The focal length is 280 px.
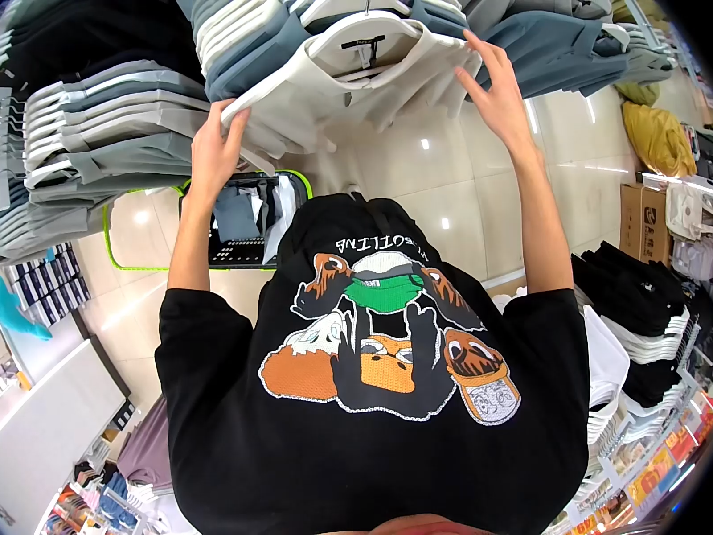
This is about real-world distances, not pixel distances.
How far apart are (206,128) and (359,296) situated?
29.2 centimetres

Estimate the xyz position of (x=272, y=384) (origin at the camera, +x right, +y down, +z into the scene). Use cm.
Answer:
(-7.5, 10.7, 22.6)

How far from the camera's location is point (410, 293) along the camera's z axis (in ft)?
0.968

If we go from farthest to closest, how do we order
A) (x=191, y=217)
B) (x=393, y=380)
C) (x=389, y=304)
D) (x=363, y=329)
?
1. (x=191, y=217)
2. (x=389, y=304)
3. (x=363, y=329)
4. (x=393, y=380)

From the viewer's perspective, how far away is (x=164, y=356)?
28.0 cm

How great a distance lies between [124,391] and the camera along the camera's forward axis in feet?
5.266

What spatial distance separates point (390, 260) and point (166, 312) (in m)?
0.330

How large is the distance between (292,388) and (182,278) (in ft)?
0.776

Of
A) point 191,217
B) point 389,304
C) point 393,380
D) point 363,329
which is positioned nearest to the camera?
point 393,380

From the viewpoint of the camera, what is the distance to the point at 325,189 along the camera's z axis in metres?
1.312

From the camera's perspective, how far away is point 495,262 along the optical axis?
1538mm

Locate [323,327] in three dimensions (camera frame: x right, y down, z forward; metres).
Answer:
(-0.036, 0.066, 0.292)

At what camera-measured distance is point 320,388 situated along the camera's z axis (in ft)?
0.700

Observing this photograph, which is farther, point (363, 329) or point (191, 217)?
point (191, 217)

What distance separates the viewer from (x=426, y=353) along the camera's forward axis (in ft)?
0.742

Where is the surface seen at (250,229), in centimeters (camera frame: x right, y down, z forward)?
(-44.1, -16.2, 108.6)

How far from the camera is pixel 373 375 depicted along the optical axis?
206 mm

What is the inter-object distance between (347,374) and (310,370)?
0.128ft

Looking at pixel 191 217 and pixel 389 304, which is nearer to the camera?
pixel 389 304

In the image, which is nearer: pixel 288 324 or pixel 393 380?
pixel 393 380

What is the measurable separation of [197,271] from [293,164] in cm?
103.4

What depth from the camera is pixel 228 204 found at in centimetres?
104.5

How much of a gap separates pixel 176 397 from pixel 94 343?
2.458m
